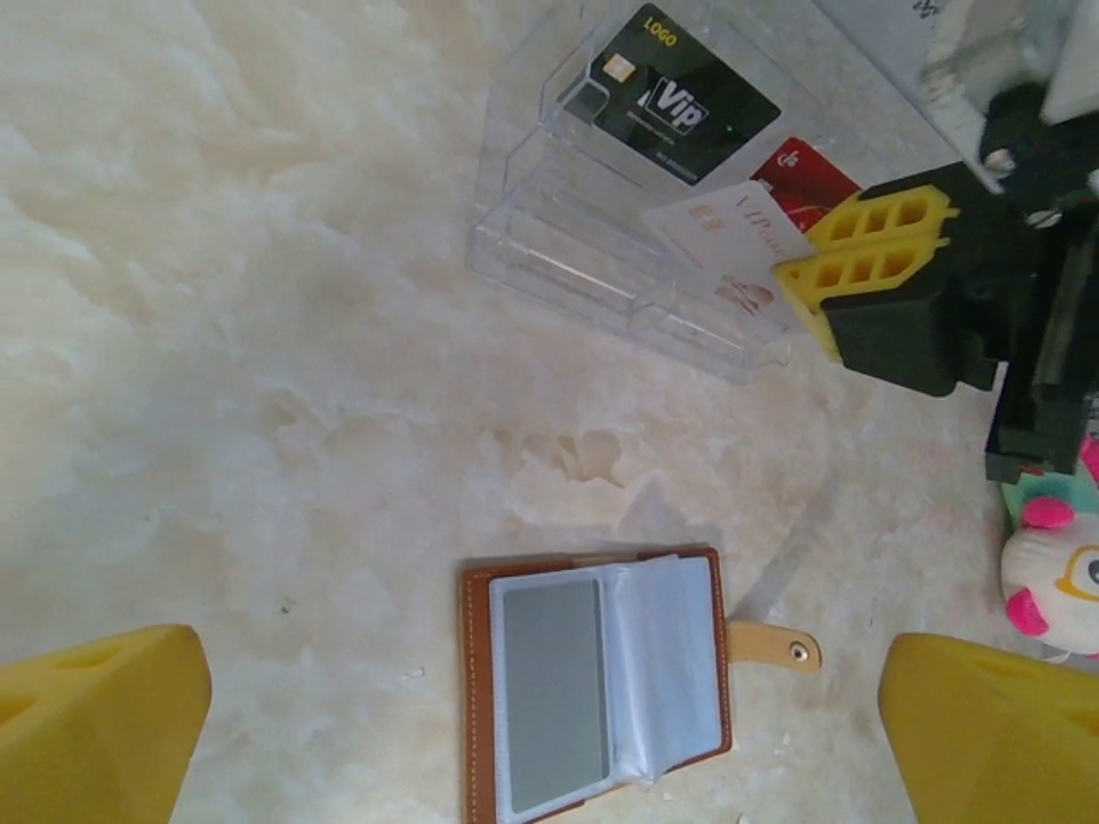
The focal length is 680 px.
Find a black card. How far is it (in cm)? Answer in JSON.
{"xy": [680, 107], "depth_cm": 28.7}
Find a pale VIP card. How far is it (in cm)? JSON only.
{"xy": [730, 236], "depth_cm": 24.3}
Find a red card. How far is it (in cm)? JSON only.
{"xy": [799, 175], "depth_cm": 32.1}
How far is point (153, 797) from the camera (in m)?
0.08
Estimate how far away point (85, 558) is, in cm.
19.9
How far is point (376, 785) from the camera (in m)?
0.24
